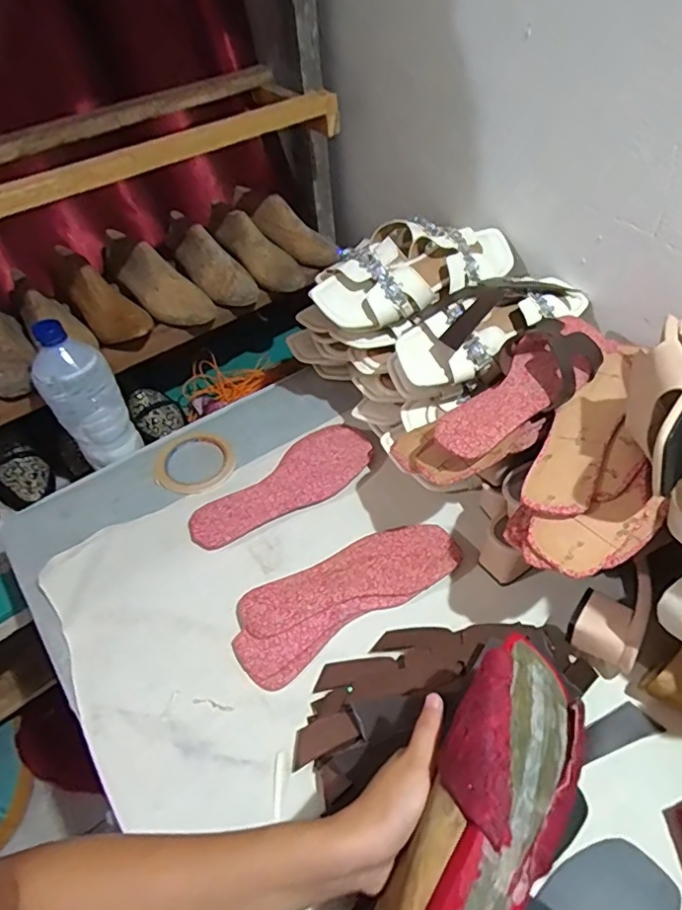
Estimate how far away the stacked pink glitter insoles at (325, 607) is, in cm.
60.8
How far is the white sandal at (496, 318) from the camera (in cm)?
64.4
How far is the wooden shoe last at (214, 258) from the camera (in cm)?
90.7
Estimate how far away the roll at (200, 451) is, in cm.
73.2
